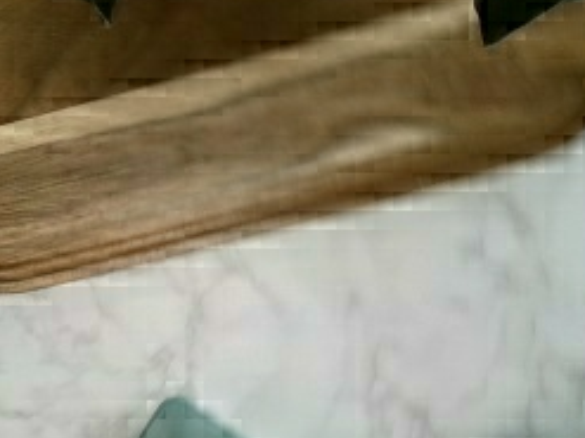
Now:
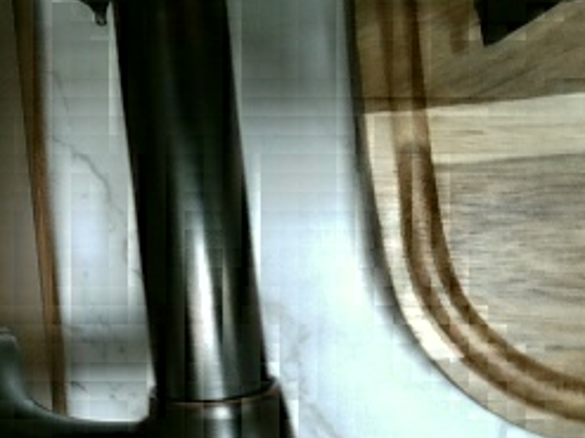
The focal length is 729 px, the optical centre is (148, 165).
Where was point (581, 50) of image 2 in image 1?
out of view
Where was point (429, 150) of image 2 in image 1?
out of view
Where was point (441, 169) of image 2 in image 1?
out of view
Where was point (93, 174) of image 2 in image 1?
out of view
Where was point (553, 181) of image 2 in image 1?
out of view
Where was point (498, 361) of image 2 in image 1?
out of view
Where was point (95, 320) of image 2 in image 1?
out of view
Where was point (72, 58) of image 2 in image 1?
out of view
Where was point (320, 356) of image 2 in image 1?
out of view
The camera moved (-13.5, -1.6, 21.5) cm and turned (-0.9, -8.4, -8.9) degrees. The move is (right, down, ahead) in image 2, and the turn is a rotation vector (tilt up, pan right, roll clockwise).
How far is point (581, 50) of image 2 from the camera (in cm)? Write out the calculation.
Same point in image 1: out of view, so can't triangulate
Depth by eye ≈ 18.1 cm
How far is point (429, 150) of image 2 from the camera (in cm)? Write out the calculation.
Same point in image 1: out of view, so can't triangulate
Depth by eye ≈ 18.6 cm
